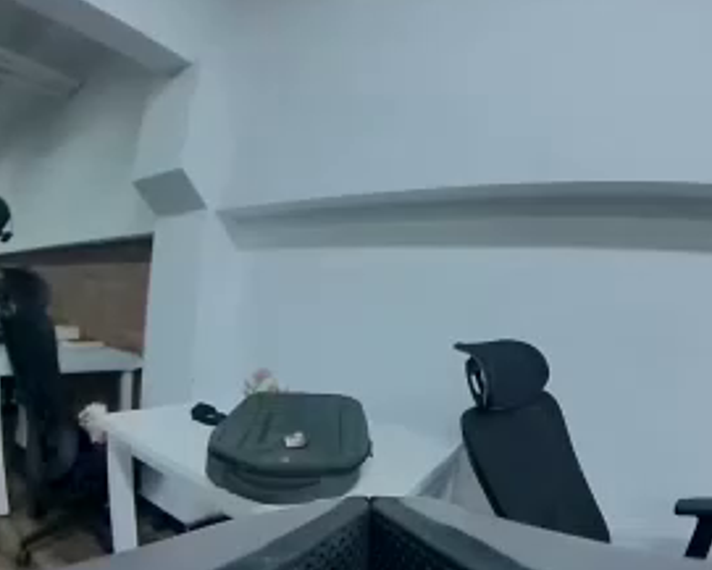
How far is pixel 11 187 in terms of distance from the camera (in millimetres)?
3387

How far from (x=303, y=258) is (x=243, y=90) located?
815 millimetres

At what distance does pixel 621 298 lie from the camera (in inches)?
39.34

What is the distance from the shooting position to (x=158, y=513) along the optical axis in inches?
65.17

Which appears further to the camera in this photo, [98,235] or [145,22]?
[98,235]

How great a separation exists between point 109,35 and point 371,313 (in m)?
1.562

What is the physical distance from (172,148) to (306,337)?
972 millimetres

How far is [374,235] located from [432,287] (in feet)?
0.962

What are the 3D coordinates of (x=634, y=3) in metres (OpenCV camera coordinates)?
(0.829, -0.861, 0.905)

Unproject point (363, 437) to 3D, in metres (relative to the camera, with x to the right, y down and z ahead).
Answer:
(0.016, 0.320, 0.795)

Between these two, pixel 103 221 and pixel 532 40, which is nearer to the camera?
pixel 532 40

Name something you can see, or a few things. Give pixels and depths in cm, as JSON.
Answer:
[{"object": "bag", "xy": [285, 442], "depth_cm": 78.8}]

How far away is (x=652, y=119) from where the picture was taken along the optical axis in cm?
87.4

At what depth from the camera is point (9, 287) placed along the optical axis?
1131 mm

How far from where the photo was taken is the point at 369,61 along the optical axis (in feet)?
4.352

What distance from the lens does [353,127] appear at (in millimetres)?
1325

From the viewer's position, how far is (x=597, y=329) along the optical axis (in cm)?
102.2

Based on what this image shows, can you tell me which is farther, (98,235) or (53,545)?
(98,235)
